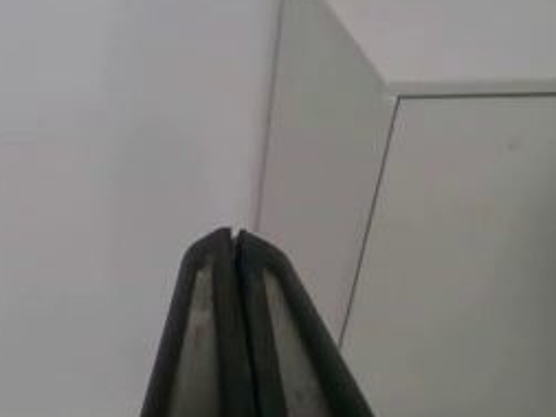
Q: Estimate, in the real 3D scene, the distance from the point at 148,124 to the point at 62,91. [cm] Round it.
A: approx 9 centimeters
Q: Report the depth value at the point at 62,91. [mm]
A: About 663 millimeters from the camera.
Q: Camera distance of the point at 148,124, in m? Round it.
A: 0.70 meters.
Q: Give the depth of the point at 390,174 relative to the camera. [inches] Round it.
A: Estimated at 18 inches.
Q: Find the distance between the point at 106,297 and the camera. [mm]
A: 810 millimeters from the camera.
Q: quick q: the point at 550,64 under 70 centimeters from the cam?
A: Yep.
